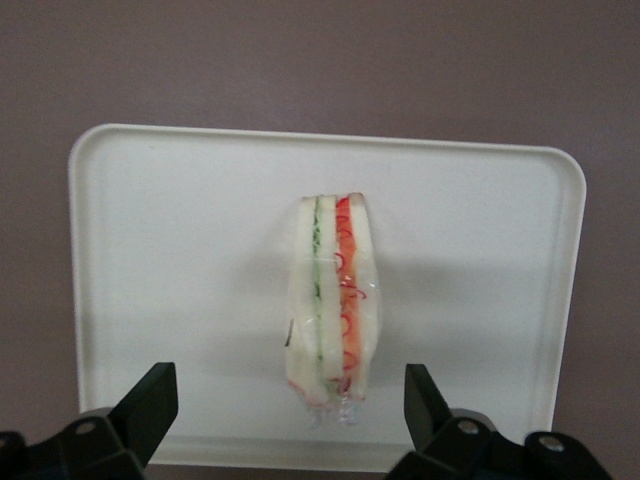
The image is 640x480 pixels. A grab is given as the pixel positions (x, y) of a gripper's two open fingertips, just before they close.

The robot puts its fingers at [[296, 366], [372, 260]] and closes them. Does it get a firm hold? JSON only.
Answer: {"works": false, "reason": "finger_hits_object"}

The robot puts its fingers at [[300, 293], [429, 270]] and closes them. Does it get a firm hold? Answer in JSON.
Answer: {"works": false, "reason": "finger_hits_object"}

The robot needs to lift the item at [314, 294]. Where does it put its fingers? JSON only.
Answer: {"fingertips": [[272, 293], [395, 296]]}

